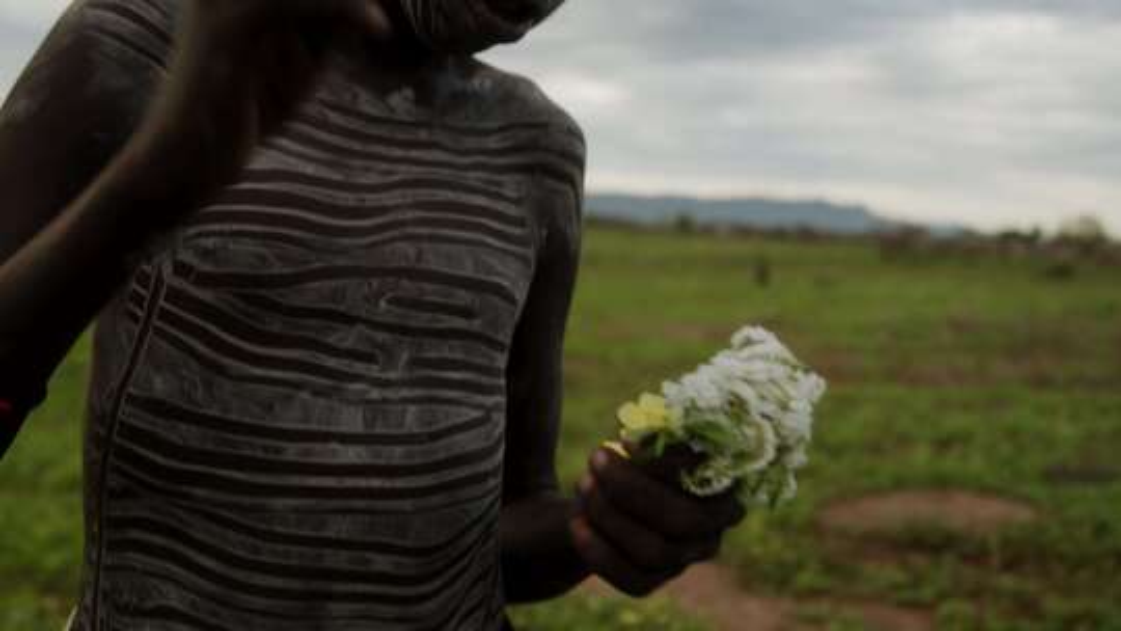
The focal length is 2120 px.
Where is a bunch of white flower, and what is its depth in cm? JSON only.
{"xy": [733, 420], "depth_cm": 136.9}
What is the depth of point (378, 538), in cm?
134.8
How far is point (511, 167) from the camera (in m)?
1.45
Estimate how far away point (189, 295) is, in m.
1.32
